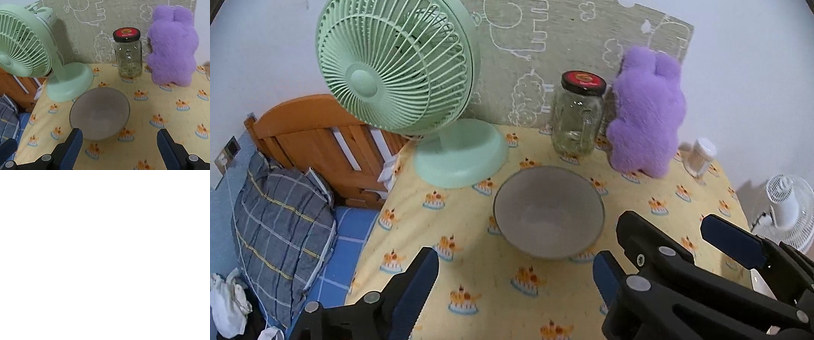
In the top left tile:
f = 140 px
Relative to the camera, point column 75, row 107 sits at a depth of 291mm.
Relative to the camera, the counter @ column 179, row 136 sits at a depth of 255mm.
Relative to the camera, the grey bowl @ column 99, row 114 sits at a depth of 307mm.
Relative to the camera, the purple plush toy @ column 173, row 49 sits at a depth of 292mm.
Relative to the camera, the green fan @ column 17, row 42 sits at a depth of 203mm.
